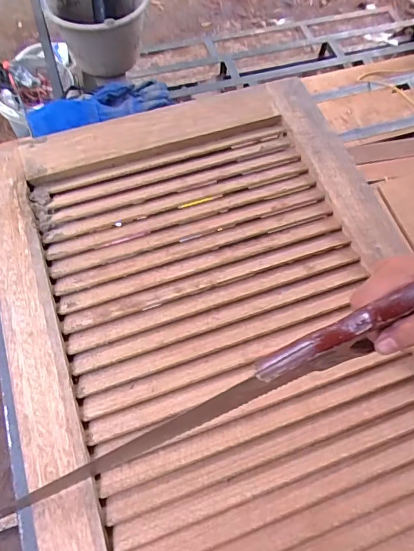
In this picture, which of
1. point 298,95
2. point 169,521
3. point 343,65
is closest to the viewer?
point 169,521

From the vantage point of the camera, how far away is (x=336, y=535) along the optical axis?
425 mm

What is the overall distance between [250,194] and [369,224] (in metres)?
0.163

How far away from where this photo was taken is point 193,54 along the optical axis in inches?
81.54

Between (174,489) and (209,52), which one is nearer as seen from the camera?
(174,489)

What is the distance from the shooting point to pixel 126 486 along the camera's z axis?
43.5cm

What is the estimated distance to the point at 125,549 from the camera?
16.23 inches

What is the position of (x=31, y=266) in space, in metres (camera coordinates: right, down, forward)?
(-0.214, -0.011, 0.517)

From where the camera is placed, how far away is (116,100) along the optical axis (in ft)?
3.533

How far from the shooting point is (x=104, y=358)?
48.5 cm

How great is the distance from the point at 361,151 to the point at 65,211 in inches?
41.99

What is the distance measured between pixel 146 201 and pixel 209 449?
1.068ft

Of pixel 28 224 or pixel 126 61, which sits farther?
pixel 126 61

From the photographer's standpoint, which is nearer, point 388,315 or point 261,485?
point 388,315

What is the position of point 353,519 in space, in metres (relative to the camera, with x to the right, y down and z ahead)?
(0.146, 0.244, 0.431)

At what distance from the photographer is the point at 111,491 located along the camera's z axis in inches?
17.03

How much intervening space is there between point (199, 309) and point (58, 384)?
0.581 ft

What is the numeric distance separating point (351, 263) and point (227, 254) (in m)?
0.160

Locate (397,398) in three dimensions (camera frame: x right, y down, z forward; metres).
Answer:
(0.214, 0.138, 0.480)

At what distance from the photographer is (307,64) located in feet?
6.509

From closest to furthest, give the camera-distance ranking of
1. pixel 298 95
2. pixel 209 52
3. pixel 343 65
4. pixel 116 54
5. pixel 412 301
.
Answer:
pixel 412 301 < pixel 298 95 < pixel 116 54 < pixel 343 65 < pixel 209 52

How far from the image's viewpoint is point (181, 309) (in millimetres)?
516

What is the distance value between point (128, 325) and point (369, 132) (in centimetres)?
120.9
